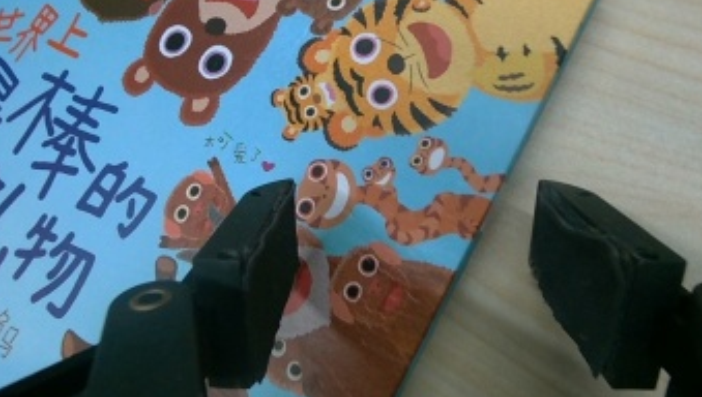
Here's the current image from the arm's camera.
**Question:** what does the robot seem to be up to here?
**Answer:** Probably reaching to pick up a book

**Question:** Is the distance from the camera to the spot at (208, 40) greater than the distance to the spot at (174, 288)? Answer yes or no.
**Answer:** yes

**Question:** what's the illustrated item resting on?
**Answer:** A light wood-grain surface

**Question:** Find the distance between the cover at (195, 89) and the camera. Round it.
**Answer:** 15 cm

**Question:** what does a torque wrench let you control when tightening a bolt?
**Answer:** The amount of torque applied

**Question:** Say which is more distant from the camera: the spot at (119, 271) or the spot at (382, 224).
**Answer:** the spot at (119, 271)

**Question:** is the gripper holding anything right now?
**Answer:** No, the jaws are open with nothing gripped between them.

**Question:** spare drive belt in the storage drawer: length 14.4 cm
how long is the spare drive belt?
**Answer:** The spare drive belt is 14.4 cm long.

